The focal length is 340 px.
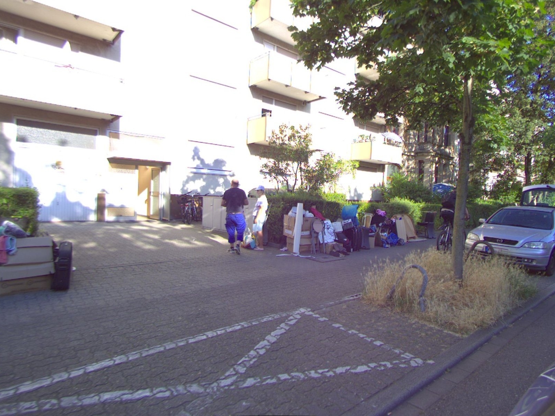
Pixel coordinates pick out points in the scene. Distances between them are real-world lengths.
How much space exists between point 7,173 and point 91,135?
2824 mm

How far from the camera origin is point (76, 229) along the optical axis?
9.92 meters

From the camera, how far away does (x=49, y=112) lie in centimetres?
1146

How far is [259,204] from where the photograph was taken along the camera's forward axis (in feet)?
27.8

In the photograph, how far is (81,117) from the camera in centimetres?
1210

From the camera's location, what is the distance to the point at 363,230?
29.7 feet

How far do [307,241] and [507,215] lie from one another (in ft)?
17.7

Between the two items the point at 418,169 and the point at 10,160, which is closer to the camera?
the point at 10,160

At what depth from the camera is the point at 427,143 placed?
26627 millimetres

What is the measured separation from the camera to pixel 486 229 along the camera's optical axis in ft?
26.1

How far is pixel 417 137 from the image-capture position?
27317 millimetres

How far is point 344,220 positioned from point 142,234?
5.65 m

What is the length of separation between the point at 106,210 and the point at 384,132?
17.2 meters

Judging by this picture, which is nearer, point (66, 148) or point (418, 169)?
point (66, 148)

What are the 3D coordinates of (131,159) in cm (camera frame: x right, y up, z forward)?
(-565, 181, 1330)

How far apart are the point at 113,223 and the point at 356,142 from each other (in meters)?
15.3

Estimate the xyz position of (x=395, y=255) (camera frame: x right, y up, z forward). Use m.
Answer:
(2.98, -1.14, 8.70)

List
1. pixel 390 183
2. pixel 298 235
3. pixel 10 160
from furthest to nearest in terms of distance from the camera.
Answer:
pixel 390 183 → pixel 10 160 → pixel 298 235

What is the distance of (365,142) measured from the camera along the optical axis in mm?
21493

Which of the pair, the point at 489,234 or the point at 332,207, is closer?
the point at 489,234

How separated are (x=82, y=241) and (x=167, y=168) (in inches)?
250

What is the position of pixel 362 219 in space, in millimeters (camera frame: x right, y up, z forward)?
(2688, -344, 10851)

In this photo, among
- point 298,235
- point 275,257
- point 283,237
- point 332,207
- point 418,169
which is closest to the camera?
point 275,257
